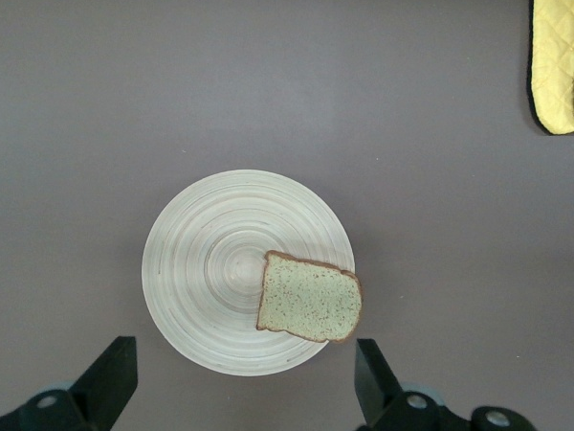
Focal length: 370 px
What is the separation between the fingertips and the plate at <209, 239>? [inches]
15.2

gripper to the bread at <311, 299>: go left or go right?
right

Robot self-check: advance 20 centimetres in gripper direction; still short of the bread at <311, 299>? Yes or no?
Yes.

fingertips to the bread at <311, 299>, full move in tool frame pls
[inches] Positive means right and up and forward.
[2.6, -3.9, 13.7]

